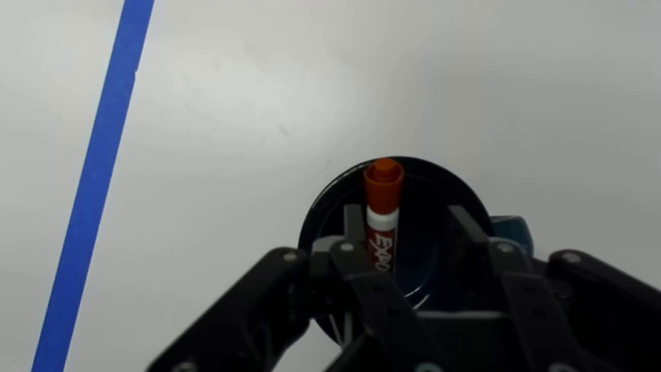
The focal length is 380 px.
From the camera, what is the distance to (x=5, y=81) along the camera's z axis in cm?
30.0

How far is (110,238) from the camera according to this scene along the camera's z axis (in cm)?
28.6

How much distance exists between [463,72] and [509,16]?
57 millimetres

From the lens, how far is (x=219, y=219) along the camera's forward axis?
28.5 cm

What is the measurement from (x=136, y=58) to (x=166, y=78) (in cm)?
2.9

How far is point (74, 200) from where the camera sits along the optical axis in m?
0.290

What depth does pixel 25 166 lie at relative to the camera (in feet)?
0.962

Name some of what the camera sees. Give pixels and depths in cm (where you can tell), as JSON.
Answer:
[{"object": "marker", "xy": [382, 223], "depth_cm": 19.5}, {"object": "barrel", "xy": [380, 248], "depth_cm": 20.9}, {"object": "blue tape", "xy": [107, 129], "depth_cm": 29.4}, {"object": "handle", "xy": [512, 232]}]

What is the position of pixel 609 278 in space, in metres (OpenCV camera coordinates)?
(0.079, 0.026, 0.108)

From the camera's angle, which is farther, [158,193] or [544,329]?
[158,193]

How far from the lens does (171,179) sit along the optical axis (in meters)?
0.289

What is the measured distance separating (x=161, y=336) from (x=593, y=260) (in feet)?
0.906

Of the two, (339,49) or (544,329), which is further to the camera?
(339,49)

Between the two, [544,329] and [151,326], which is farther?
[151,326]

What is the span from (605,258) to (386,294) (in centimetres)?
25.8

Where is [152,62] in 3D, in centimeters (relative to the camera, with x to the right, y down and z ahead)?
(-14.1, -9.8, 29.7)

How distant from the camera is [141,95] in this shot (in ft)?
0.969

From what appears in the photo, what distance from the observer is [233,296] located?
10.1cm
